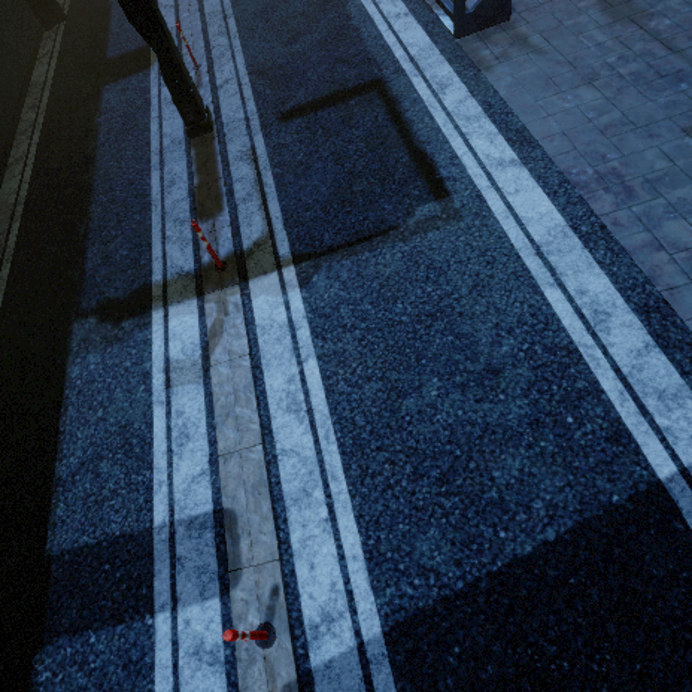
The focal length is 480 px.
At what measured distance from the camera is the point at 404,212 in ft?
22.7

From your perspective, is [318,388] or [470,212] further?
[470,212]

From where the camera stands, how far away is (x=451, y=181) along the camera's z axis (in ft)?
23.2

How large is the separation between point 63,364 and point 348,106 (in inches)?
254

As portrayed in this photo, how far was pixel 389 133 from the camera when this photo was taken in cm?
786

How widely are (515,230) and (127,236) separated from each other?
614 centimetres

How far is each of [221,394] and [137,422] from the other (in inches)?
46.1

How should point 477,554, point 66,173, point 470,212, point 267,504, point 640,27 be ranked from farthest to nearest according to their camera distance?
point 66,173, point 640,27, point 470,212, point 267,504, point 477,554

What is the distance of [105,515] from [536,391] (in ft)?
16.6

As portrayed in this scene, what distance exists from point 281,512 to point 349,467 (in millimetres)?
875

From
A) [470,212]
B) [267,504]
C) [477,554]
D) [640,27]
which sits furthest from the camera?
[640,27]

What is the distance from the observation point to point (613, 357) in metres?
5.32

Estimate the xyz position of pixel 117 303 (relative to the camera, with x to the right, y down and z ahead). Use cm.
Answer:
(-357, -67, 710)

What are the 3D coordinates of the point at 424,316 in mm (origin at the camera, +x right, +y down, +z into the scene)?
(937, -369, 5986)

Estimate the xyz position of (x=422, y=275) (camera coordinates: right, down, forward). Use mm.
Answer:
(971, -933, 6306)

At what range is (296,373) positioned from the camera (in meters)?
5.91

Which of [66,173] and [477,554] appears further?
[66,173]

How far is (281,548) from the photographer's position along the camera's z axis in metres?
4.93

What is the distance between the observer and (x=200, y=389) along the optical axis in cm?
607

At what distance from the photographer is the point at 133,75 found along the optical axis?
1079cm

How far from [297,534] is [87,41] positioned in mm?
14430

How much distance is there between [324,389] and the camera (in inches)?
226

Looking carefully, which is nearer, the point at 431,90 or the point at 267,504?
the point at 267,504
